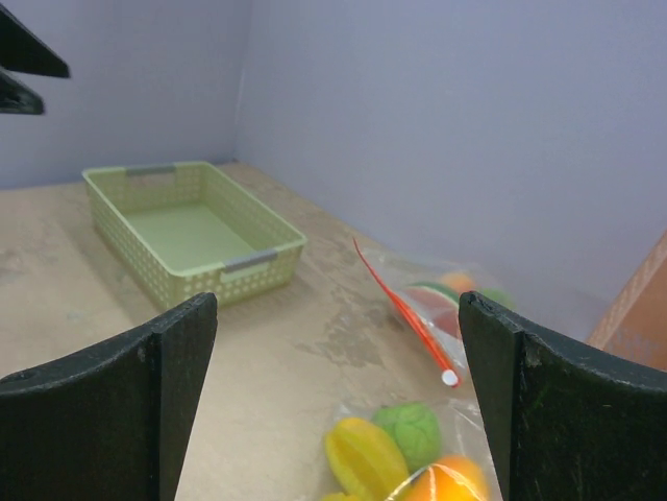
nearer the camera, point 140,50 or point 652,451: Point 652,451.
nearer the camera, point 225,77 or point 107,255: Point 107,255.
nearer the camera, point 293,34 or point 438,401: Point 438,401.
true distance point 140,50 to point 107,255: 16 in.
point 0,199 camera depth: 25 in.
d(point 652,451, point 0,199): 32 in.
